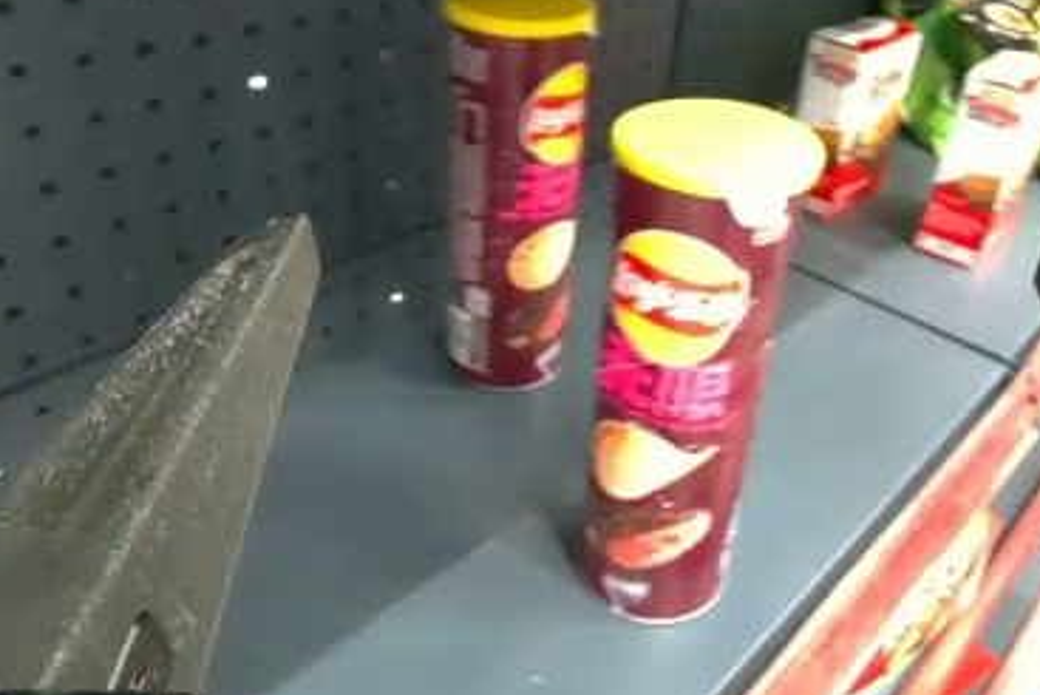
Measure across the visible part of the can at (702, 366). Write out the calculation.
Physical size ≈ 21.7 cm
Endpoints: (685, 616), (721, 101)
Apparent size = √((721 - 685)² + (616 - 101)²) = 516 px
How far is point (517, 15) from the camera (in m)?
0.464
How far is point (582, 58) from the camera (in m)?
0.488
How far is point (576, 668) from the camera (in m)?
0.381
